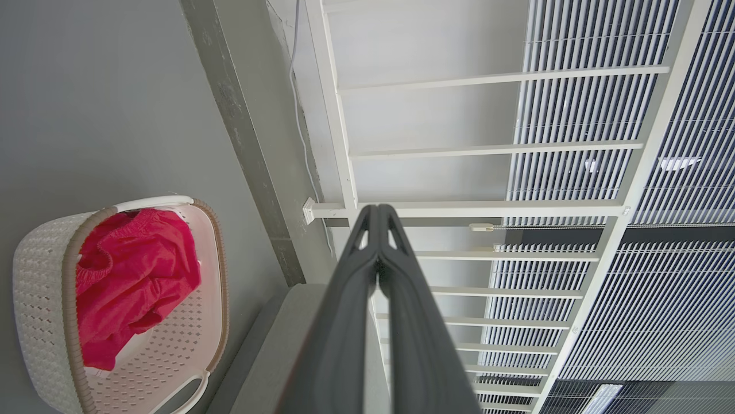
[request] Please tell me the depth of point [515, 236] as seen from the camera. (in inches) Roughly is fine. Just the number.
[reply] 39
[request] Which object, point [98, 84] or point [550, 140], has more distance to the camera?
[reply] point [550, 140]
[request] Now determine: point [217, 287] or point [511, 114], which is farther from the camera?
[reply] point [511, 114]
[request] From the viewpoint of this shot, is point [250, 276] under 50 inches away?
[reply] Yes
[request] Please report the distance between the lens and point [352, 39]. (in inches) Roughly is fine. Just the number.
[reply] 35
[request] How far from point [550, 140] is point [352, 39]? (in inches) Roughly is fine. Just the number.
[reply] 26
